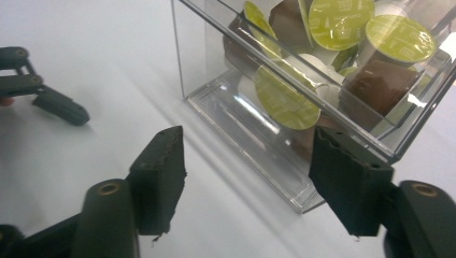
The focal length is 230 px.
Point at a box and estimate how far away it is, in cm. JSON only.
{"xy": [295, 66], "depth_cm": 14.1}
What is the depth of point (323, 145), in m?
0.09
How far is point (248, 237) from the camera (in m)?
0.18
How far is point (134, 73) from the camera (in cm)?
25.1
